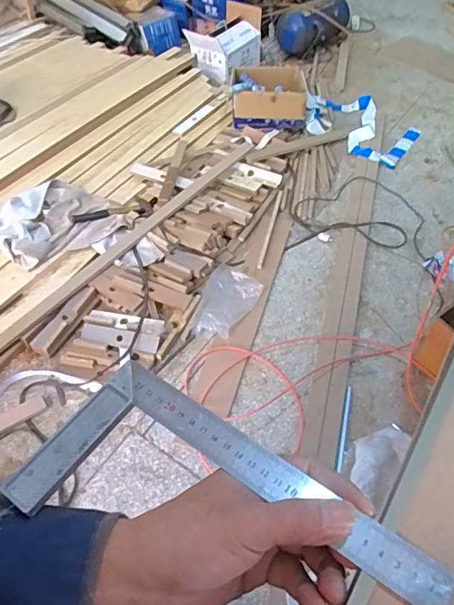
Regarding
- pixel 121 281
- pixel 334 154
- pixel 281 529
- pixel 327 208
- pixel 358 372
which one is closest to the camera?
pixel 281 529

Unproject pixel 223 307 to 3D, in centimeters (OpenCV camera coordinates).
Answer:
(-1.5, 1.8, 179.5)

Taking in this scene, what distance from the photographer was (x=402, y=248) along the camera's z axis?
1982mm

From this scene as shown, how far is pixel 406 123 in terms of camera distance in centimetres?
259.7

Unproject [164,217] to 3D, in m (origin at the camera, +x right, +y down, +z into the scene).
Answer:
(-0.265, -0.363, 2.024)

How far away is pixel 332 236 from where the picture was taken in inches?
80.54

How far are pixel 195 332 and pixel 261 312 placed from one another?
26.2 centimetres

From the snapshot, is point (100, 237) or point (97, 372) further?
point (100, 237)

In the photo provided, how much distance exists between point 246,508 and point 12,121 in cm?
267.8

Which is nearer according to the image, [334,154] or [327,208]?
[327,208]

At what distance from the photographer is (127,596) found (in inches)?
10.66

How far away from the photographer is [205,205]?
81.94 inches

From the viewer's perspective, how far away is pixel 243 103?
2378 millimetres

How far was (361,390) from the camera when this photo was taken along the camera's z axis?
158.2cm

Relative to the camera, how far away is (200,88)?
2.708 m

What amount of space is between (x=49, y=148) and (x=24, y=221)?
0.515 m

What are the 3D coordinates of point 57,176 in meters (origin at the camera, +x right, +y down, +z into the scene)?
(-0.790, -0.589, 2.217)

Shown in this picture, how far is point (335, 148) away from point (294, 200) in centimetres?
49.0

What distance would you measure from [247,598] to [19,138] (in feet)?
7.373

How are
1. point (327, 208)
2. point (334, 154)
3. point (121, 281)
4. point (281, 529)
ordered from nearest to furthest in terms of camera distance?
point (281, 529)
point (121, 281)
point (327, 208)
point (334, 154)

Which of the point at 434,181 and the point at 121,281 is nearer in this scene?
the point at 121,281

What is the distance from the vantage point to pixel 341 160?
2369 mm

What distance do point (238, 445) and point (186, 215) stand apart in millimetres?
1785
